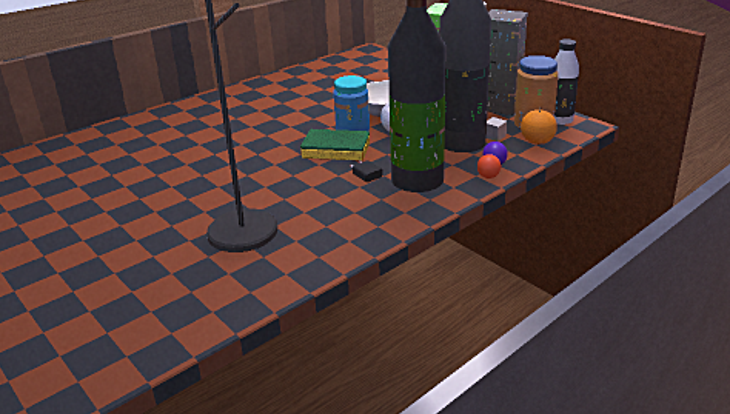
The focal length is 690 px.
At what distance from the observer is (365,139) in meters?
1.227

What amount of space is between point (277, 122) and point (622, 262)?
32.51 inches

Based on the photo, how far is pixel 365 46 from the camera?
173.9 cm

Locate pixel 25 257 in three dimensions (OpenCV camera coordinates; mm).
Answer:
(-472, 68, 1007)

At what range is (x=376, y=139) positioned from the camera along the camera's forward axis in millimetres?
1281

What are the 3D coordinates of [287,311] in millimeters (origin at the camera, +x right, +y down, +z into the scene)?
(-95, 129, 879)

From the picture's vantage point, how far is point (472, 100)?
1168 millimetres

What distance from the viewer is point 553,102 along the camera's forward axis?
4.103 feet

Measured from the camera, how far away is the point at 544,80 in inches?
47.84

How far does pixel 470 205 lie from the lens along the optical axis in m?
1.068

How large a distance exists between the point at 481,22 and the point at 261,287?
0.552 metres

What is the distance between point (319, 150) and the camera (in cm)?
121.3

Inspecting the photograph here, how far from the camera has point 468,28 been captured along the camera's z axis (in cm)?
110.0

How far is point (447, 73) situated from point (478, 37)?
3.23 inches

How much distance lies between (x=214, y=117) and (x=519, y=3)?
82.3 centimetres

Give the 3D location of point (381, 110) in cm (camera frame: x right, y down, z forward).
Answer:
(3.2, -18.9, 132.3)

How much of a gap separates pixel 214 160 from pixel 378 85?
1.255ft

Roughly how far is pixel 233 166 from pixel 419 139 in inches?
11.24
